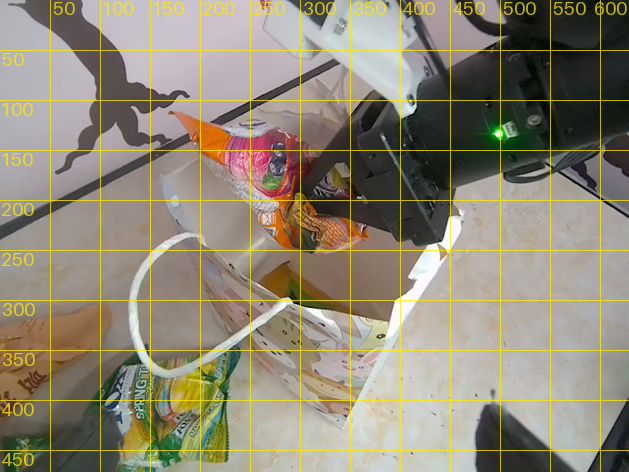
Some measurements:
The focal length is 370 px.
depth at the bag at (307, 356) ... 30 centimetres.
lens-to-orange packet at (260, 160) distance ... 23 centimetres.
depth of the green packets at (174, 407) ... 40 centimetres.
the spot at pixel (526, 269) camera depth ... 58 centimetres.
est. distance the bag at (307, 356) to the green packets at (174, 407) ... 20 centimetres.
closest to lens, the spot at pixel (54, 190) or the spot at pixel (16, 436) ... The spot at pixel (16, 436).
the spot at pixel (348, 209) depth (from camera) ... 23 centimetres.
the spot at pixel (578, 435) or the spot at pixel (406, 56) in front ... The spot at pixel (406, 56).
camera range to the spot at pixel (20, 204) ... 57 centimetres.
